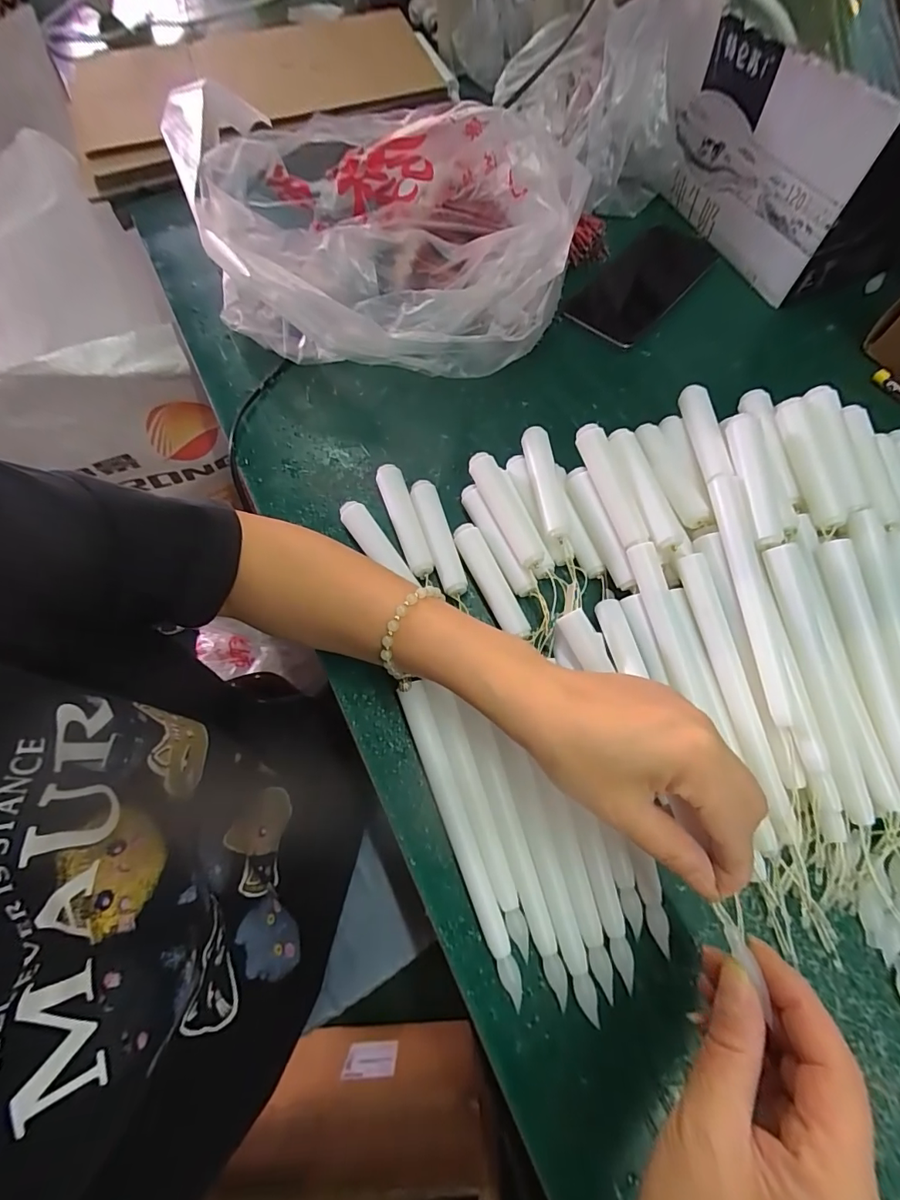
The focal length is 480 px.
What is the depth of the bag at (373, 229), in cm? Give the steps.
Opposite edges: (164, 141), (588, 176)
True size ≈ 36.2 cm
Size in pixels = √((588 - 164)² + (176 - 141)²) = 425 px
Distance from the camera = focal length × true size / size in pixels = 480 × 36.2 / 425 = 40.9 cm
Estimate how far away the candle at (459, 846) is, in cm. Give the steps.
Opposite edges: (409, 688), (521, 1007)
True size ≈ 19.2 cm
Size in pixels = √((521 - 409)² + (1007 - 688)²) = 338 px
Distance from the camera = focal length × true size / size in pixels = 480 × 19.2 / 338 = 27.3 cm
